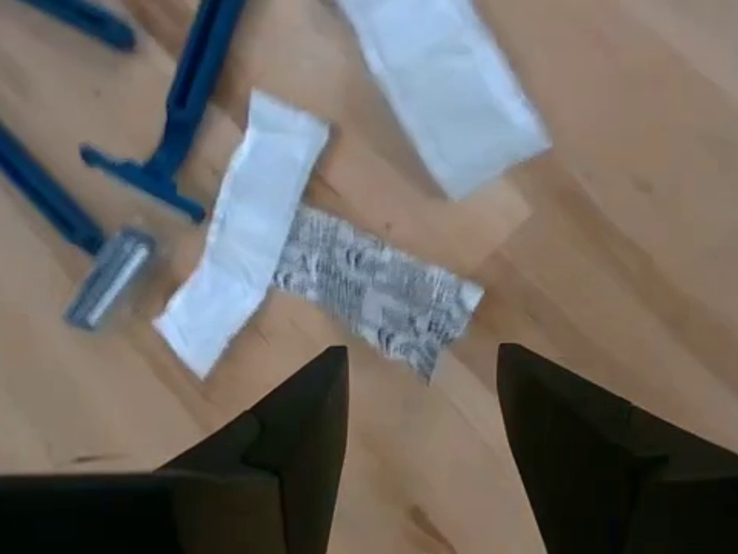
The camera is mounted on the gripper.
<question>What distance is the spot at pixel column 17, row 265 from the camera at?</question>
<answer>21.4 centimetres</answer>
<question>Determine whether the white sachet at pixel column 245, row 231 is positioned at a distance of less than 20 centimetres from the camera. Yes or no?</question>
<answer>yes</answer>
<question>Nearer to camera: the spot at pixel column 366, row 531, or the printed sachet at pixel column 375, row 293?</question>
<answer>the printed sachet at pixel column 375, row 293</answer>
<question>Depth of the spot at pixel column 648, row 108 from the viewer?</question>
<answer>10.8 centimetres</answer>
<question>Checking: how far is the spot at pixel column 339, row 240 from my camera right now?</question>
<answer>14.2 centimetres</answer>
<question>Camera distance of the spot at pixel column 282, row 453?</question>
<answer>6.2 centimetres</answer>
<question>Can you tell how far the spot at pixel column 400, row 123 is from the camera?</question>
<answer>13.2 centimetres</answer>
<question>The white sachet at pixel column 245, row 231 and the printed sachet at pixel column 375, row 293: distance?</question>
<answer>5.0 centimetres</answer>
